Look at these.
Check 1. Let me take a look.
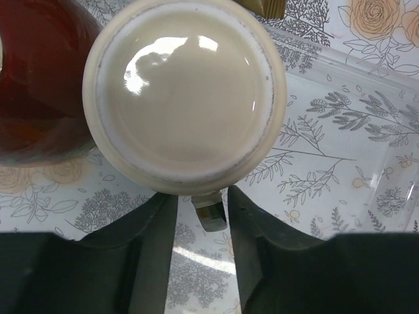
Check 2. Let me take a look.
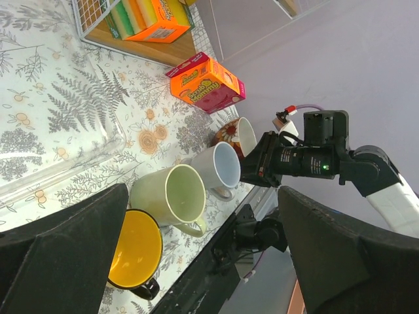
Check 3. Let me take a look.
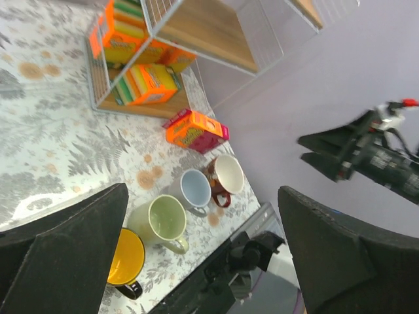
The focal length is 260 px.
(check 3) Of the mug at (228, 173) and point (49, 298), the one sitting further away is the mug at (228, 173).
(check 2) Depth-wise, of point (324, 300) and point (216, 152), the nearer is point (324, 300).
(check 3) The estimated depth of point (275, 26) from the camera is 72 cm.
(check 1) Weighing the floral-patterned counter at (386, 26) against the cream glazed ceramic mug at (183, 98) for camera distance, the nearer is the cream glazed ceramic mug.
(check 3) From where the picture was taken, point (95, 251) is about 11 cm away.
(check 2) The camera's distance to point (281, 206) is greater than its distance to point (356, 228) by 6 cm.
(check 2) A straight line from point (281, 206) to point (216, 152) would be 34 cm long.
